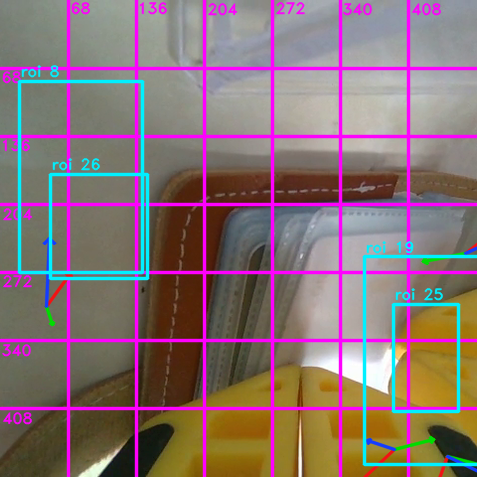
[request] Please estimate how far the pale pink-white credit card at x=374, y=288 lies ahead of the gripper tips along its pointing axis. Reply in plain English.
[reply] I'd say 1.3 cm.
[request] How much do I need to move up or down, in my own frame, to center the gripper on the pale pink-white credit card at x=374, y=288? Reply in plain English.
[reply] A correction of 1.9 cm up.
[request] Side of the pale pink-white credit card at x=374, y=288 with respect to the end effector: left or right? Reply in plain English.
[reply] For the pale pink-white credit card at x=374, y=288, it's right.
